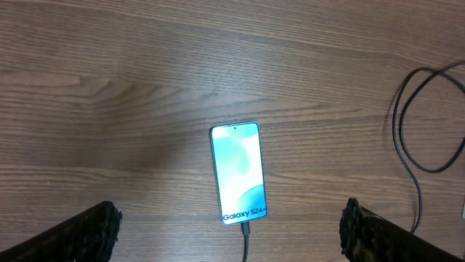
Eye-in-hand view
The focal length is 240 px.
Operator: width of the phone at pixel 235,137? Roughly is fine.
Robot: about 7 cm
